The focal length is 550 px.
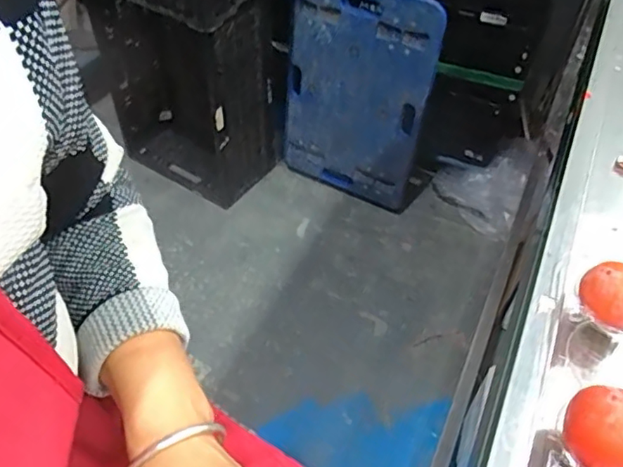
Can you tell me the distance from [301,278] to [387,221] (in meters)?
0.314

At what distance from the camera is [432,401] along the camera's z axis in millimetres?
1186

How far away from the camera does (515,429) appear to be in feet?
0.957

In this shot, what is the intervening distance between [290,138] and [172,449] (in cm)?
133.0

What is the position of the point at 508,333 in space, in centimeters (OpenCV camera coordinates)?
(44.7, 22.6, 126.2)

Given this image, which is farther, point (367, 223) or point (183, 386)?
point (367, 223)

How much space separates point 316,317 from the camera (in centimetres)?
132.5

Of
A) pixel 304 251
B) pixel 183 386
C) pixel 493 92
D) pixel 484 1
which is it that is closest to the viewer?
pixel 183 386

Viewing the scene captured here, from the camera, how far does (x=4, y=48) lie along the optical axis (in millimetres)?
193

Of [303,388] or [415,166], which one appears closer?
[303,388]

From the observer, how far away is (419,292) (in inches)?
53.56

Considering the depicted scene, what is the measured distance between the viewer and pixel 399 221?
60.80 inches

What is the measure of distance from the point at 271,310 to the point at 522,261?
2.115 feet

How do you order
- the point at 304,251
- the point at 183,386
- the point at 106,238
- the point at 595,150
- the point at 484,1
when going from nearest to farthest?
the point at 183,386, the point at 106,238, the point at 595,150, the point at 484,1, the point at 304,251

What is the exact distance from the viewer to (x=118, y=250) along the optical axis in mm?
356

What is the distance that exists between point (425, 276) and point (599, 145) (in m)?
0.951

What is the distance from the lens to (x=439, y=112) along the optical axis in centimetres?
141.9

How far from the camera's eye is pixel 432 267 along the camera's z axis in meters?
1.425

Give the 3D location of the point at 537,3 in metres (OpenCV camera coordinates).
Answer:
(0.469, -0.478, 1.134)

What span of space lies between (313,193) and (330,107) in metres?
0.270

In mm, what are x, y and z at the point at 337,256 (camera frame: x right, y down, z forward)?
(69, 60, 1450)

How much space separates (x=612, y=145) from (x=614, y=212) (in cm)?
8.0

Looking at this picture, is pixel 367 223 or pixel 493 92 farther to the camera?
pixel 367 223
